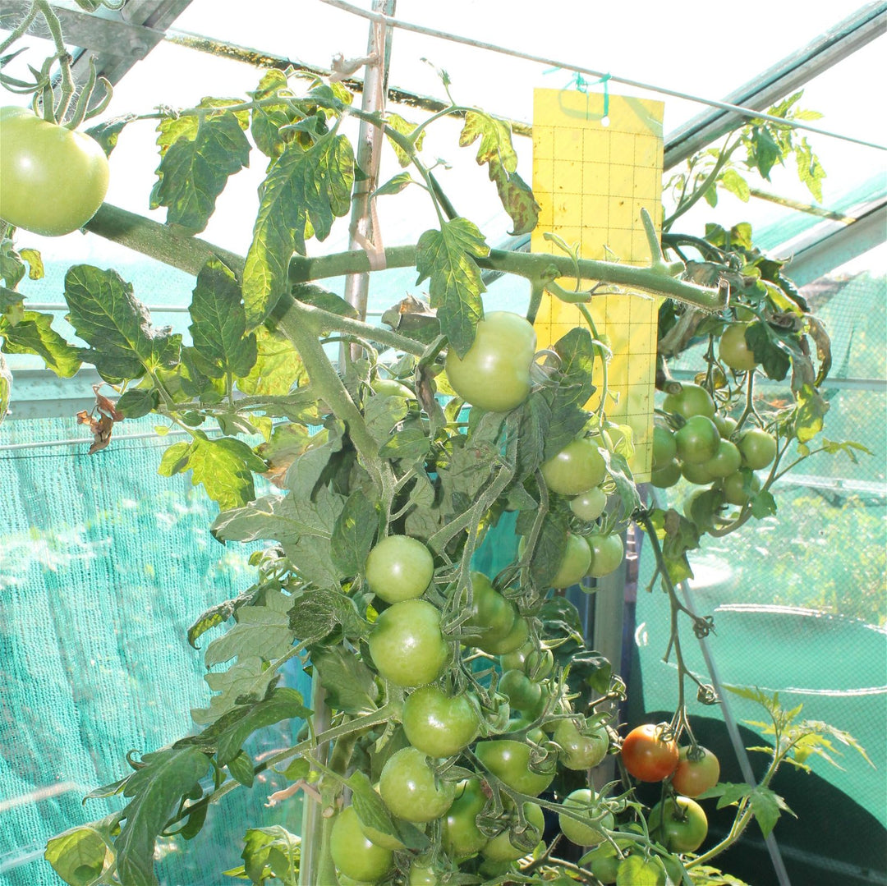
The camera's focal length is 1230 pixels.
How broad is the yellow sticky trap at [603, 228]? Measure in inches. 3.6 in
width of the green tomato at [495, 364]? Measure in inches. 2.0 in
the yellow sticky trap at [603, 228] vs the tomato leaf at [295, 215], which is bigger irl the yellow sticky trap
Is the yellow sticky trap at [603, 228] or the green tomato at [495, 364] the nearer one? the green tomato
